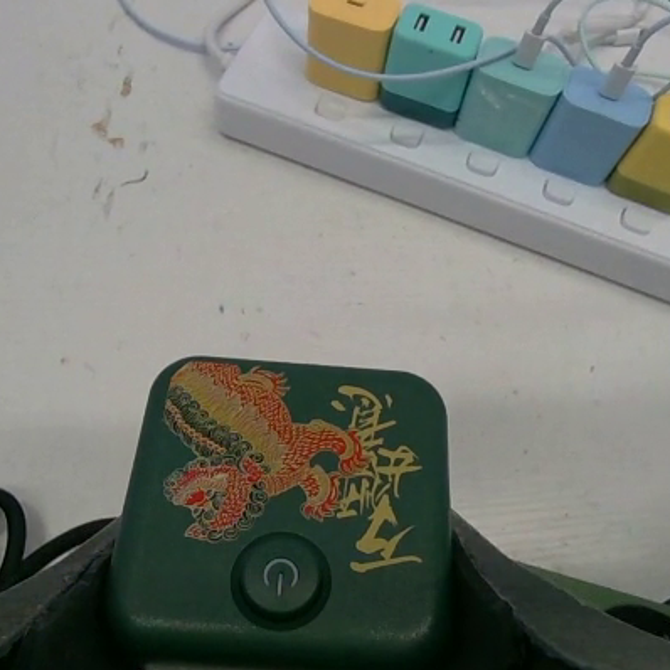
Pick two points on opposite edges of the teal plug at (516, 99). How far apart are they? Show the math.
True span ~ 4.0 cm
Endpoints: (471, 83), (550, 112)
Span in pixels = sqrt((550 - 471)**2 + (112 - 83)**2) = 84 px
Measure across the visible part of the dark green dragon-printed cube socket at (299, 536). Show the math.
True span ~ 5.4 cm
Endpoints: (122, 524), (450, 547)
Span in pixels = sqrt((450 - 122)**2 + (547 - 524)**2) = 329 px
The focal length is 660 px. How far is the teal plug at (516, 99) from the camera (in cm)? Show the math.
Depth = focal length * true span / span in pixels = 660 * 4.0 / 84 = 31.4 cm
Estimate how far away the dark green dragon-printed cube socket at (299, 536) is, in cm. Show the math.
Depth = focal length * true span / span in pixels = 660 * 5.4 / 329 = 10.8 cm
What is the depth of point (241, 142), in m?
0.36
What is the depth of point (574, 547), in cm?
29.4
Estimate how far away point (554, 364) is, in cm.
32.9
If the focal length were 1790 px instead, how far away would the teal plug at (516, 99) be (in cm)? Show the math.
Depth = focal length * true span / span in pixels = 1790 * 4.0 / 84 = 85.2 cm
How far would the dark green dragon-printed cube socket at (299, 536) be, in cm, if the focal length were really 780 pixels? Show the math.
Depth = focal length * true span / span in pixels = 780 * 5.4 / 329 = 12.8 cm
